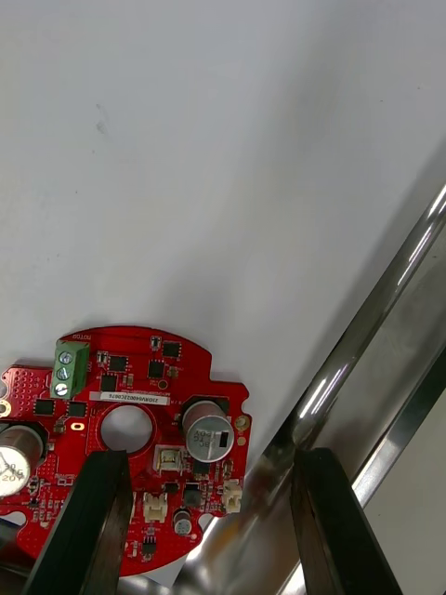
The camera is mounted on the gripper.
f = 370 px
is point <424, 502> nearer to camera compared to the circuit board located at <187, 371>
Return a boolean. false
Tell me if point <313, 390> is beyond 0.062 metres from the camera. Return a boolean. true
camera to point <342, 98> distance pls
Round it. I'd estimate 13 centimetres.
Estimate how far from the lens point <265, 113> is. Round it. 12 centimetres.
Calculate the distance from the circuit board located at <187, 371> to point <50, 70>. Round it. Roughly 11 centimetres in a straight line.
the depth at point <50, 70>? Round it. Maybe 11 centimetres.
